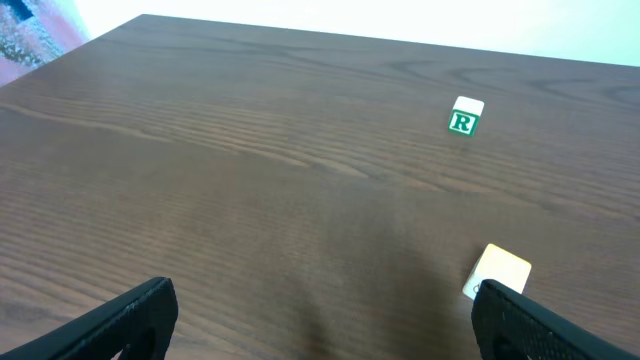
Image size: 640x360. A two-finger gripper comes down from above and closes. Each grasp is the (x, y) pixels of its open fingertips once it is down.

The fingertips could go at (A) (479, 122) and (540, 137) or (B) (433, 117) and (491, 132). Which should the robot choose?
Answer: B

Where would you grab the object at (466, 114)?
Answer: [[441, 116], [485, 129]]

